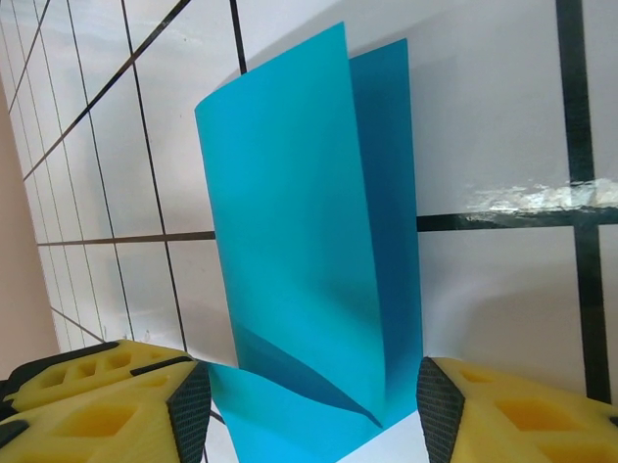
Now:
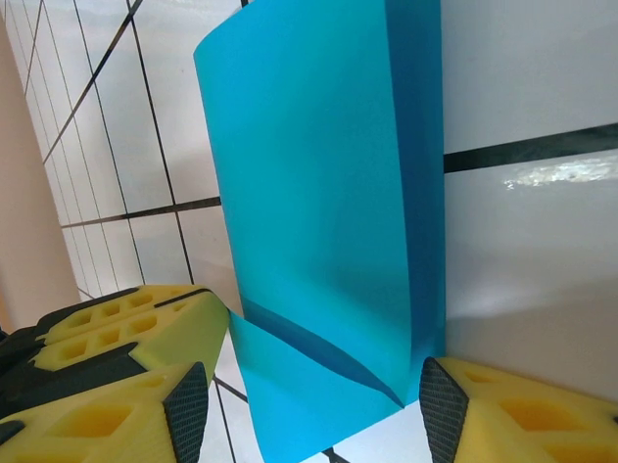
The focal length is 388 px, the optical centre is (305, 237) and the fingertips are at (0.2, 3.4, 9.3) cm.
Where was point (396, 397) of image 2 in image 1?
[375, 419]
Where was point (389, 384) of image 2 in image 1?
[367, 406]
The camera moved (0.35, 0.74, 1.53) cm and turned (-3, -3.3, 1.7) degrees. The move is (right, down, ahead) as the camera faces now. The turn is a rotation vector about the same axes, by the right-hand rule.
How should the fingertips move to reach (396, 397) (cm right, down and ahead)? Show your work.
In image 1: (375, 419)
Lens distortion: small
Corrected for the turn = (375, 419) rotated by (3, 3.3, -1.7) degrees = (402, 394)
Shift in x = 402 - 396 = 6 px, too small to triangulate
Estimated depth ≈ 9.8 cm
Right of the camera = (x - centre x) * depth / focal length = (396 - 305) * 9.8 / 388 = 2.3 cm
Down from the camera = (y - centre y) * depth / focal length = (397 - 237) * 9.8 / 388 = 4.0 cm
From the fingertips = (right, down, depth) - fingertips = (2.3, 4.0, 9.8) - (0.2, 3.4, 9.3) = (2.1, 0.6, 0.5) cm
Would the fingertips close on that exact spot? maybe
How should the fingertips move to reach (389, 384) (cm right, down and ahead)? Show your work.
In image 1: (367, 406)
Lens distortion: small
Corrected for the turn = (367, 406) rotated by (3, 3.3, -1.7) degrees = (393, 382)
Shift in x = 393 - 389 = 4 px, too small to triangulate
Estimated depth ≈ 9.8 cm
Right of the camera = (x - centre x) * depth / focal length = (389 - 305) * 9.8 / 388 = 2.1 cm
Down from the camera = (y - centre y) * depth / focal length = (384 - 237) * 9.8 / 388 = 3.7 cm
From the fingertips = (right, down, depth) - fingertips = (2.1, 3.7, 9.8) - (0.2, 3.4, 9.3) = (1.9, 0.3, 0.5) cm
Would the fingertips close on that exact spot? yes
